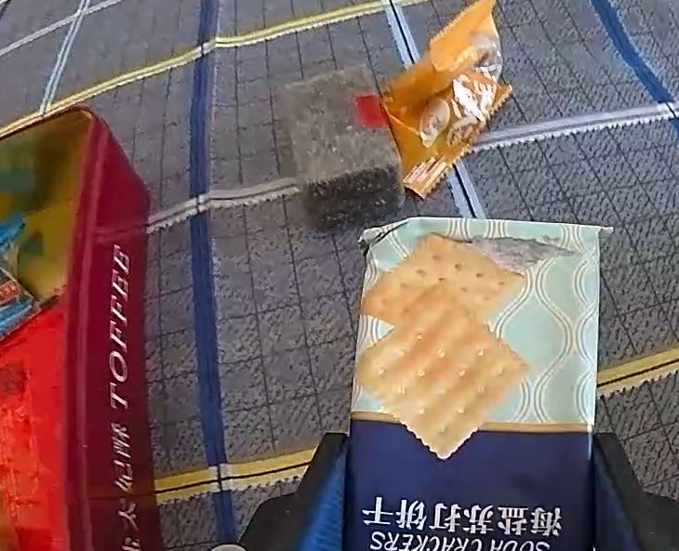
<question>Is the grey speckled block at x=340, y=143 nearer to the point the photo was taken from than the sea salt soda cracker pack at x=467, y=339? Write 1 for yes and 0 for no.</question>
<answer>0</answer>
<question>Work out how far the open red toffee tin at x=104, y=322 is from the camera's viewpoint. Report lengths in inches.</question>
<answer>approximately 6.8 in</answer>
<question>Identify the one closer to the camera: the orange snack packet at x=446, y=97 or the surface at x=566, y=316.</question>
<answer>the surface at x=566, y=316</answer>
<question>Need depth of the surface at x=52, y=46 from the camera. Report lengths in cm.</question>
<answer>approximately 33.8 cm</answer>
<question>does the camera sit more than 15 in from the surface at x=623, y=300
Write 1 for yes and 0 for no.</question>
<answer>0</answer>
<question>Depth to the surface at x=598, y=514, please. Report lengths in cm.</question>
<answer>approximately 9.2 cm</answer>
